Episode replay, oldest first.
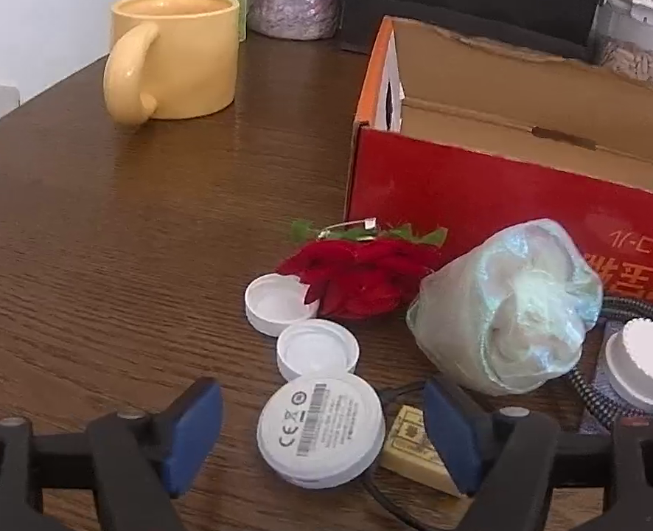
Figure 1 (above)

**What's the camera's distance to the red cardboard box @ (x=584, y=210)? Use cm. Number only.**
21.5

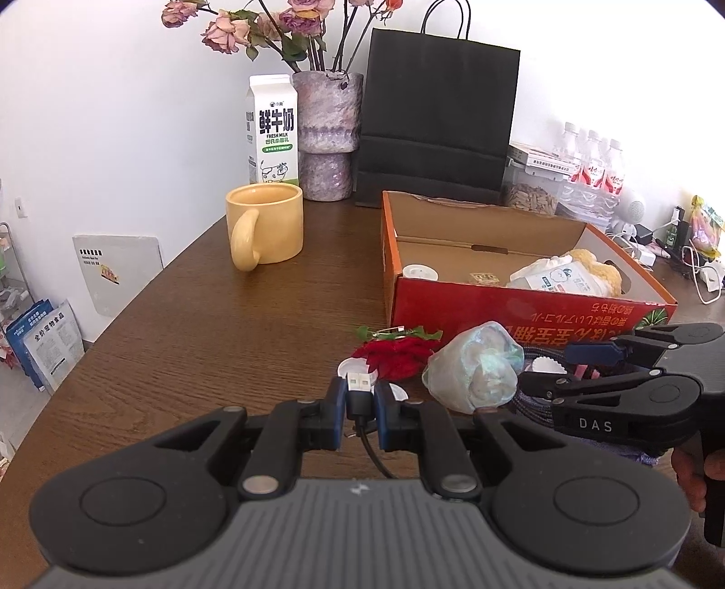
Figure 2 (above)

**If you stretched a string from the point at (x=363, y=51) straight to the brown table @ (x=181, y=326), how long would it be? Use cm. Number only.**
56.7

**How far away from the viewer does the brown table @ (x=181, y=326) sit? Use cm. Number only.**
28.9

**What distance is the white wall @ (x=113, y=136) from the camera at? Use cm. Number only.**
64.3

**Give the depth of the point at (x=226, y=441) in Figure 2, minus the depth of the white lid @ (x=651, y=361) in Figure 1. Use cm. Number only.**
-12.3

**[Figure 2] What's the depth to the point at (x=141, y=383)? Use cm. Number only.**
22.6

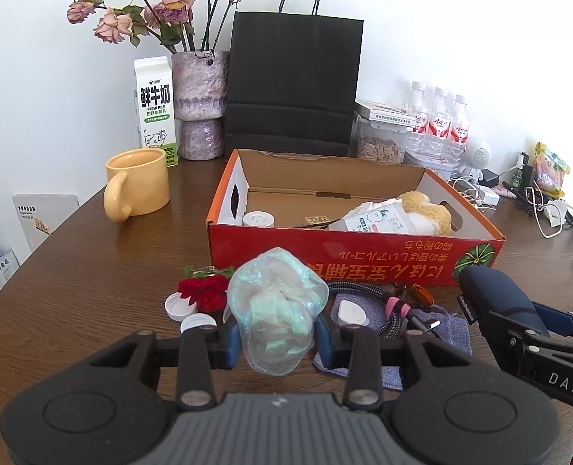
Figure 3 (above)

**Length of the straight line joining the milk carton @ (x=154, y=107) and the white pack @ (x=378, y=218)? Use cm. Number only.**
45.6

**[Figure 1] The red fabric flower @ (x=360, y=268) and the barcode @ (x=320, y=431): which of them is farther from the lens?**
red fabric flower

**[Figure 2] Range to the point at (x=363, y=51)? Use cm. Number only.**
50.8

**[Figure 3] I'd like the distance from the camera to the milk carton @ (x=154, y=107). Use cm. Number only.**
47.3

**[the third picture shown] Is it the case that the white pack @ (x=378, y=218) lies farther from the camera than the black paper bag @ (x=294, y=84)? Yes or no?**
no

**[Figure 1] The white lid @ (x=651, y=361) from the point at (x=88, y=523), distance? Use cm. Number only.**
21.7

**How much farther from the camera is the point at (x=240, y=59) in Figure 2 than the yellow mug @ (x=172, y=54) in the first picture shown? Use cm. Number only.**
20.6

